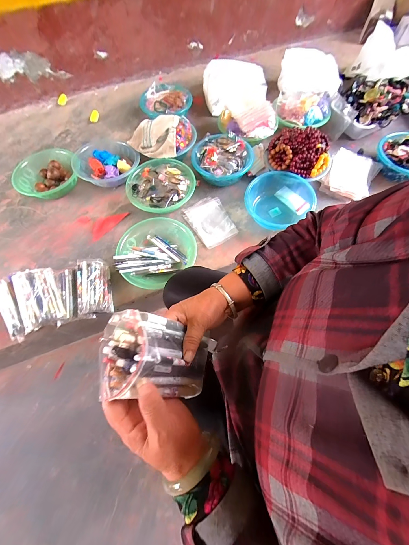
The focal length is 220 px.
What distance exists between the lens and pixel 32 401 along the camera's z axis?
76.6cm

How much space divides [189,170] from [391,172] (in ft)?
2.469

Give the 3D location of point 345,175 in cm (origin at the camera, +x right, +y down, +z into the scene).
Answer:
(53.8, -36.9, 84.8)

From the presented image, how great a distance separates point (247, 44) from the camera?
4.289ft

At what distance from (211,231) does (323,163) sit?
46.4 centimetres

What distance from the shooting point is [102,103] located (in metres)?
1.174

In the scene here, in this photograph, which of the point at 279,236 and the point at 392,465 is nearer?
the point at 392,465

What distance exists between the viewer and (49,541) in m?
0.599

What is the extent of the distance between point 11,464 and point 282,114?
155.8cm

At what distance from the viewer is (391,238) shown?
0.604ft

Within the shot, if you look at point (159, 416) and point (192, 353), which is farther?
point (192, 353)

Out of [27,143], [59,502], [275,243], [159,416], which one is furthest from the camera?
[27,143]

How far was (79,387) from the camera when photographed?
0.792m

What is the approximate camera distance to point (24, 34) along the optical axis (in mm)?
953

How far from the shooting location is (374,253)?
0.641 feet

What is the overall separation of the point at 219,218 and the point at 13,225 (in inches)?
29.68

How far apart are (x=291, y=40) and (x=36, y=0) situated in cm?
129.0

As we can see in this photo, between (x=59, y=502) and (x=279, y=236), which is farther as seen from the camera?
(x=59, y=502)

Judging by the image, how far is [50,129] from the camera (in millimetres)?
1058

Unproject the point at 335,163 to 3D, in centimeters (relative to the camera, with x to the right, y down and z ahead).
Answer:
(51.4, -42.8, 87.1)

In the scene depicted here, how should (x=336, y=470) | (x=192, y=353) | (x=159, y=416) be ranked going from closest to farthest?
1. (x=336, y=470)
2. (x=159, y=416)
3. (x=192, y=353)

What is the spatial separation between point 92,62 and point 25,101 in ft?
1.318

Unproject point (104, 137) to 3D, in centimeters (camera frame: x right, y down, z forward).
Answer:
(-45.3, -61.5, 101.6)
